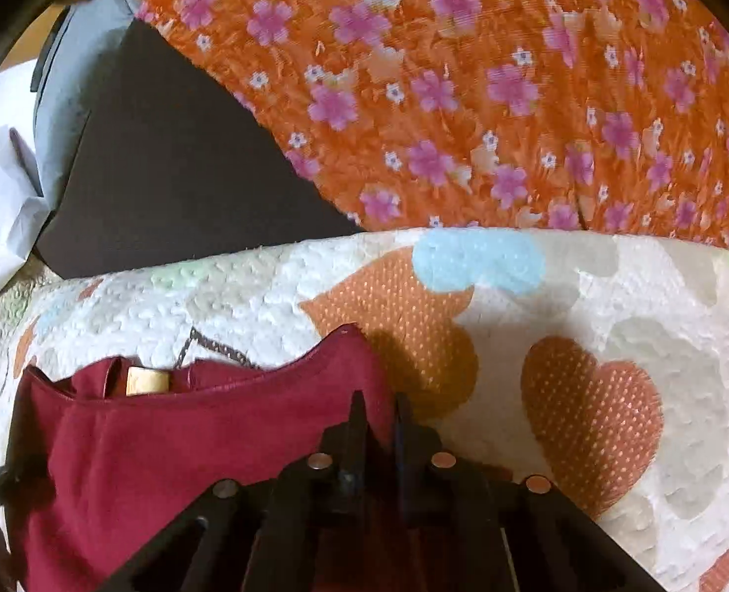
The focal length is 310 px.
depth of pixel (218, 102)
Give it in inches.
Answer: 6.5 in
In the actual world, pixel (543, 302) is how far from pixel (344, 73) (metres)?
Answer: 0.183 m
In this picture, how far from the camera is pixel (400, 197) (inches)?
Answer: 8.6 in
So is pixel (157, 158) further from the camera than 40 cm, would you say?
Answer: Nope
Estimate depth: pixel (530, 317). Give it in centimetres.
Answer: 15.4 cm
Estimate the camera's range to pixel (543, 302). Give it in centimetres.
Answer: 15.8 cm
